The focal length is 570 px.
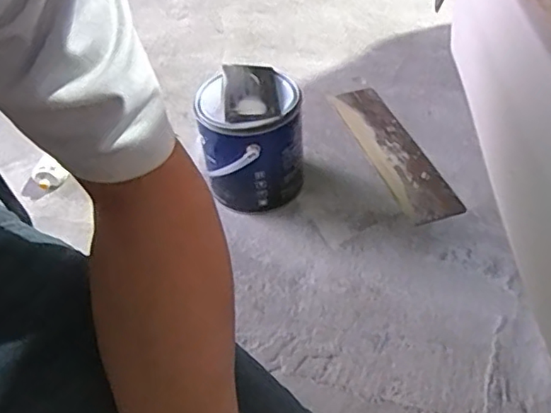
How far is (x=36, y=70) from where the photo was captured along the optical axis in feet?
0.931

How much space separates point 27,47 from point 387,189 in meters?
0.666

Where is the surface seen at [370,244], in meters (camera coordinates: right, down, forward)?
(0.134, 0.054, 0.799)

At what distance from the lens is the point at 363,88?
104.7cm

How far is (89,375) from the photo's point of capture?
360mm

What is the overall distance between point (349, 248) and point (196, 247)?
47.1cm

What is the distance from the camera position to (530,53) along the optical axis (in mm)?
222

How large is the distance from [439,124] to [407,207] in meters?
0.212

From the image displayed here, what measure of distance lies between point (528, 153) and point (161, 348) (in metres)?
0.223

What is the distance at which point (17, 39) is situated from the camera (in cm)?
27.3

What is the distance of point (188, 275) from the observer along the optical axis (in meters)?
0.342

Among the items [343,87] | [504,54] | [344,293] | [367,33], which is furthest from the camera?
[367,33]

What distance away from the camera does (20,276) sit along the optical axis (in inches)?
15.41

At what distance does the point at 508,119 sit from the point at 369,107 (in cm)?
78.8

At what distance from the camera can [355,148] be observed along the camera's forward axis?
0.940 m

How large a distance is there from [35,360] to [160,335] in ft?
0.286

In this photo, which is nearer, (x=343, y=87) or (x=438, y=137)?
(x=438, y=137)

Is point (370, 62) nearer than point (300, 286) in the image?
No

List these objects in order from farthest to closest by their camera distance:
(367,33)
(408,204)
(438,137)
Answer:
1. (367,33)
2. (438,137)
3. (408,204)

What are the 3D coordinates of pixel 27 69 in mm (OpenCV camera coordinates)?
(-124, -68, 284)

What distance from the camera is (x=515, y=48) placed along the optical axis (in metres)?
0.236

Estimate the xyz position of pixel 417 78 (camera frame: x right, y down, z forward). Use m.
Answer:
(0.271, -0.245, 1.074)

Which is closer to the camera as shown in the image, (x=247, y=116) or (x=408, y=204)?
(x=247, y=116)
